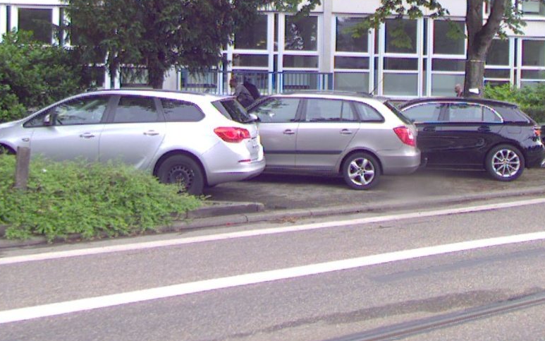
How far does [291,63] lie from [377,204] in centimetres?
1545

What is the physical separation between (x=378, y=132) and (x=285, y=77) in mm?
14173

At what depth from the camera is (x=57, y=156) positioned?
959 centimetres

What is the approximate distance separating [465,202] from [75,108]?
6.13 meters

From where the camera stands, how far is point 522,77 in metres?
33.8

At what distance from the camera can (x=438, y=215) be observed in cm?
867

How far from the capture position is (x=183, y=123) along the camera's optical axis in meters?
9.43

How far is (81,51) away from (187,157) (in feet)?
19.9

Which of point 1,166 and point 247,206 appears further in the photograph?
point 247,206

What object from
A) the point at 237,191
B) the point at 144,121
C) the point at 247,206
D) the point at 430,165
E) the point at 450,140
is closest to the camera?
the point at 247,206

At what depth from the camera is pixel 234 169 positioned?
9413mm

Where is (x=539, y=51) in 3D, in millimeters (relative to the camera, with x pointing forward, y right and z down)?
(33931, 12809, -5563)

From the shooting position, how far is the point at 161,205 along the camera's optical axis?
8117 mm

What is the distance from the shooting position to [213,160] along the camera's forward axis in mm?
9373

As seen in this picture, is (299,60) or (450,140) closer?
(450,140)

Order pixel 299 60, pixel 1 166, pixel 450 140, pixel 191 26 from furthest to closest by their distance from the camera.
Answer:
pixel 299 60 > pixel 191 26 > pixel 450 140 > pixel 1 166

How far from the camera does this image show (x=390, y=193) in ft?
35.1

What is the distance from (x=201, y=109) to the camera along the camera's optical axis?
945 centimetres

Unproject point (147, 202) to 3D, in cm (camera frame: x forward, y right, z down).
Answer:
(818, -147, 36)

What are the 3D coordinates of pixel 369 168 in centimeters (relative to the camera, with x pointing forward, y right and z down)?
(1121, 152, -5)

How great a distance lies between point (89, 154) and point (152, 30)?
20.4ft

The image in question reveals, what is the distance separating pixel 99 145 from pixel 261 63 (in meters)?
15.4

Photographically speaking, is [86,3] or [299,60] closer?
[86,3]
